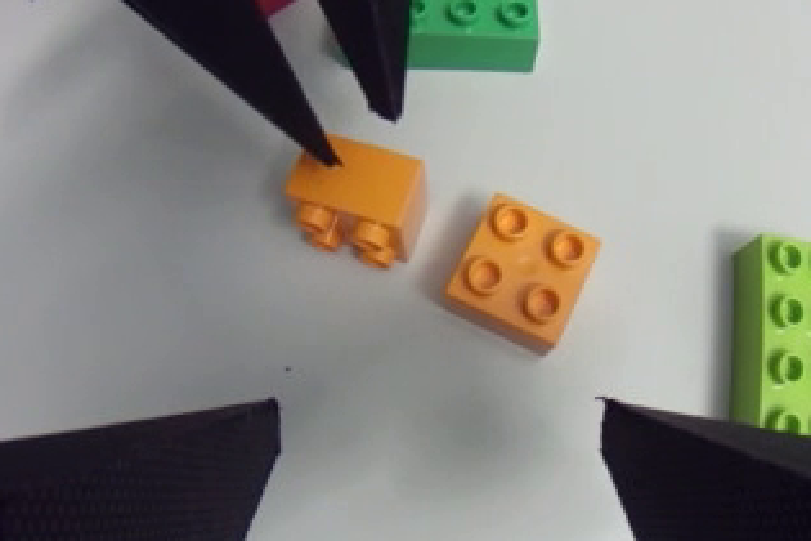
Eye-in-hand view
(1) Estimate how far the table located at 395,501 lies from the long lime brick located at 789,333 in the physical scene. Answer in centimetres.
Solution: 11.9 cm
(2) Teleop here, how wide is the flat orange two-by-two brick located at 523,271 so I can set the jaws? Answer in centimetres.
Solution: 3.2 cm
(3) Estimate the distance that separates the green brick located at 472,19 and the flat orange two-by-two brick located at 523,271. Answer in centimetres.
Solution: 8.1 cm
